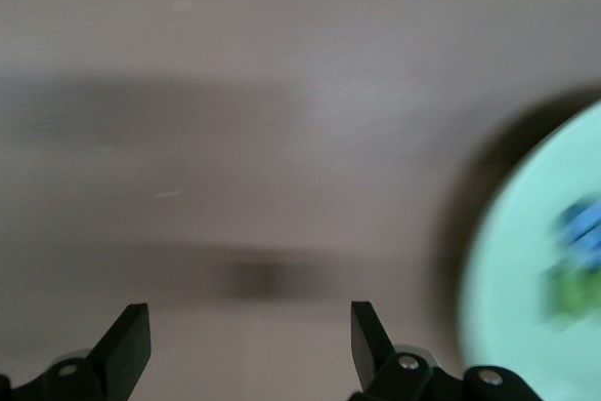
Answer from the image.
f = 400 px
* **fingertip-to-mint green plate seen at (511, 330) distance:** 14 cm
